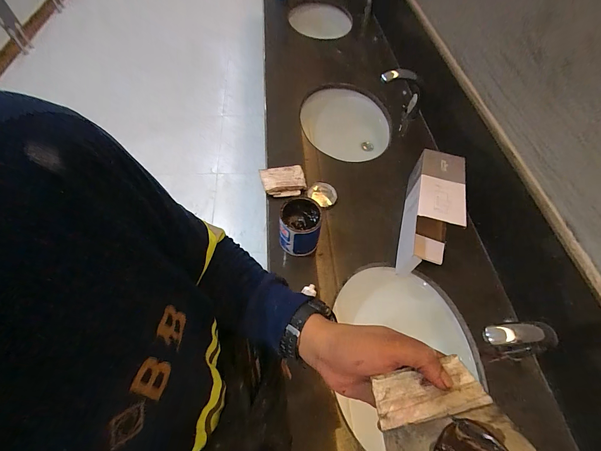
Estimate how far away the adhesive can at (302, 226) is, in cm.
71.6
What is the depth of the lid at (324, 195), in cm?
86.0
